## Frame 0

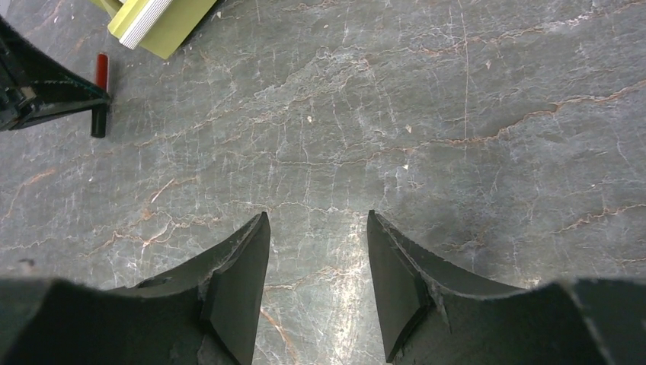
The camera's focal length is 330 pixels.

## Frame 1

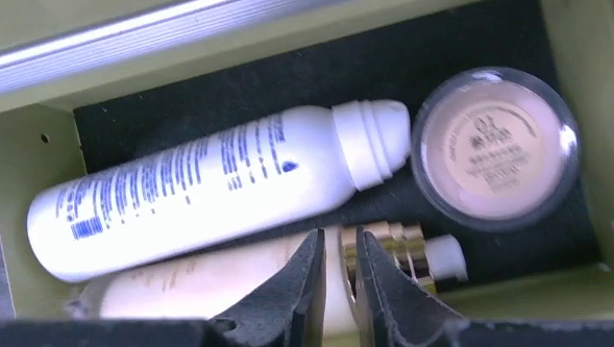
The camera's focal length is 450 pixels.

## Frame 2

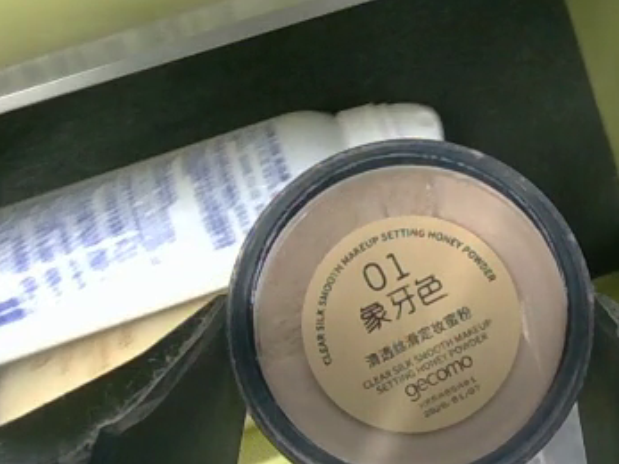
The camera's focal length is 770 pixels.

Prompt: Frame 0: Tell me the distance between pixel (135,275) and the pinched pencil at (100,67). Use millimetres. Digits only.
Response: 237

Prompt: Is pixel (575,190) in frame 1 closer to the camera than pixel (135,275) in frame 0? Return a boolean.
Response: True

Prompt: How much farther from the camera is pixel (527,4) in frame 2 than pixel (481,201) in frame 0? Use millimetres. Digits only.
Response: 76

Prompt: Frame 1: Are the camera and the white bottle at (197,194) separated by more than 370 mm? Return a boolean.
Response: False

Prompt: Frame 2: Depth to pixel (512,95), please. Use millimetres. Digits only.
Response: 257

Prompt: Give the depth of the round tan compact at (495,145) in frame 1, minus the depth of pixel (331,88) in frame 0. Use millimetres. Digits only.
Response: -70

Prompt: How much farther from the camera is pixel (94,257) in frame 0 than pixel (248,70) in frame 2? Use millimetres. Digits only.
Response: 63

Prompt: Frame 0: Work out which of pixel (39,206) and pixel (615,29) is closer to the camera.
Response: pixel (615,29)

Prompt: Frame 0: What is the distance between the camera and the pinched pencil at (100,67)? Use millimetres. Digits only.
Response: 362

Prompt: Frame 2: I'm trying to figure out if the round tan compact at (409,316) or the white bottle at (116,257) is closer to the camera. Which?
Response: round tan compact

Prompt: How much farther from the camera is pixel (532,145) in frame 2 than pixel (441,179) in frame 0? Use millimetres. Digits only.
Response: 66

